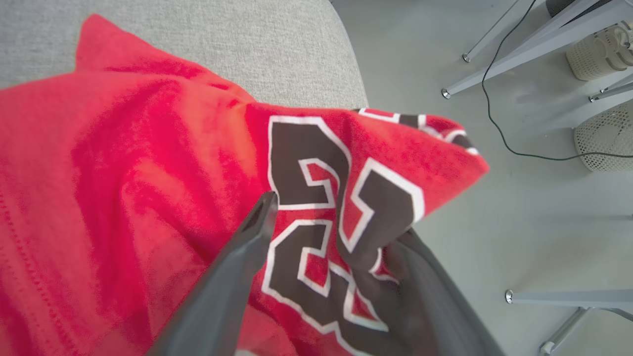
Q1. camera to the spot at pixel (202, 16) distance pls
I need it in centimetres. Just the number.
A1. 18.2

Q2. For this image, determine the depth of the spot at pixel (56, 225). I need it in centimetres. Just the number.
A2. 12.8

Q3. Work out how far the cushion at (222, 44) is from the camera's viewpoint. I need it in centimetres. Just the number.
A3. 18.2

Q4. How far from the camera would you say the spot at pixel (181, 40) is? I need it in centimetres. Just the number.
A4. 17.1

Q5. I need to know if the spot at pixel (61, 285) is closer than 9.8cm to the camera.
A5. no

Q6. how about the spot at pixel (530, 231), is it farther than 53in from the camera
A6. no

